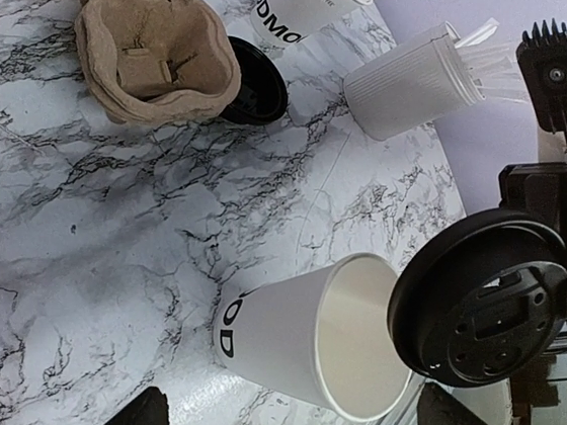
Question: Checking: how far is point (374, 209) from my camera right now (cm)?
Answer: 39.1 centimetres or so.

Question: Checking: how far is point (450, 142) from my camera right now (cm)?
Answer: 68.1 centimetres or so.

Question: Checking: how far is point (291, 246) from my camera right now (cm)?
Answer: 28.9 centimetres or so.

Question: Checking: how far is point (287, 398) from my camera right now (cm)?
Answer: 24.5 centimetres or so.

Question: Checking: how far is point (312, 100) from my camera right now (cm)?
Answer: 36.6 centimetres or so.

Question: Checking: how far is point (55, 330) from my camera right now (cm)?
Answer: 15.4 centimetres or so.

